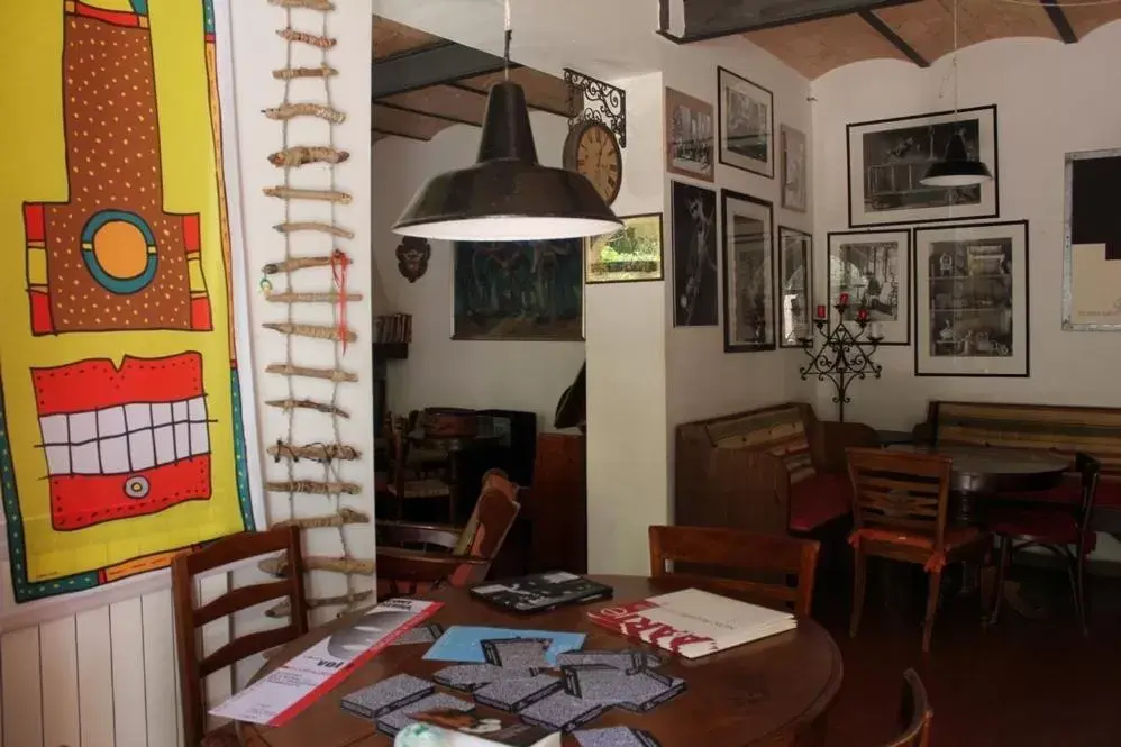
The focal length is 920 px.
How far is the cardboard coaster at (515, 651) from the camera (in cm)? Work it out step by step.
Endpoints: (483, 653), (547, 653)
Real size ≈ 13.0 cm
Size in the image = 547 − 483 = 64 px
Depth = focal length × real size ÷ size in the image = 920 × 13.0 ÷ 64 = 186.9 cm
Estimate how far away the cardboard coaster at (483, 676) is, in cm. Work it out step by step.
Endpoints: (433, 674), (539, 672)
Real size ≈ 20.2 cm
Size in the image = √((539 − 433)² + (674 − 672)²) = 106 px
Depth = focal length × real size ÷ size in the image = 920 × 20.2 ÷ 106 = 175.3 cm
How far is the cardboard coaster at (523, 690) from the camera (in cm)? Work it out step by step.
Endpoints: (473, 697), (562, 687)
Real size ≈ 16.2 cm
Size in the image = √((562 − 473)² + (697 − 687)²) = 90 px
Depth = focal length × real size ÷ size in the image = 920 × 16.2 ÷ 90 = 165.6 cm
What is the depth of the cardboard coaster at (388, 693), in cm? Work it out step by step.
Endpoints: (348, 711), (426, 679)
Real size ≈ 15.0 cm
Size in the image = √((426 − 348)² + (711 − 679)²) = 84 px
Depth = focal length × real size ÷ size in the image = 920 × 15.0 ÷ 84 = 164.3 cm
